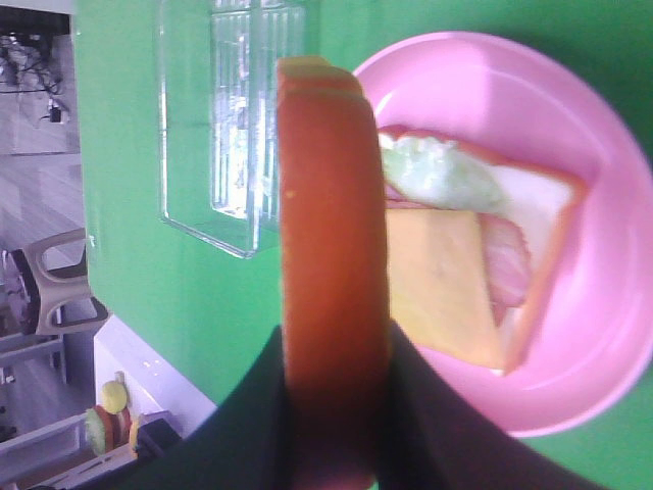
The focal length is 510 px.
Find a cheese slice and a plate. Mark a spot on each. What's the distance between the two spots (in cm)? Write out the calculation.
Cheese slice: at (441, 308), depth ≈ 27.0 cm
Plate: at (482, 89), depth ≈ 26.6 cm
Gap in the image plane ≈ 11.6 cm
Depth gap = 27.0 - 26.6 = 0.4 cm
Distance = √(gap in the image plane² + depth gap²) = √(11.6² + 0.4²) = 11.6 cm
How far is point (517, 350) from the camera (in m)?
0.264
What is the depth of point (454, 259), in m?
0.259
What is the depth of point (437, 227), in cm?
26.6
